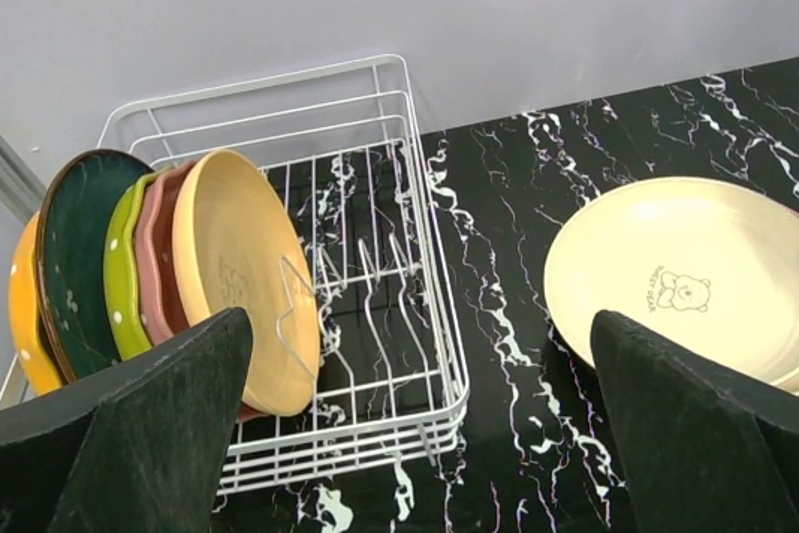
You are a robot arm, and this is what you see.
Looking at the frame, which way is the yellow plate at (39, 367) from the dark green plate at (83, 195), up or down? down
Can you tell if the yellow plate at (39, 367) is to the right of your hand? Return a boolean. false
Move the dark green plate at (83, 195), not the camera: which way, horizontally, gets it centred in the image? right
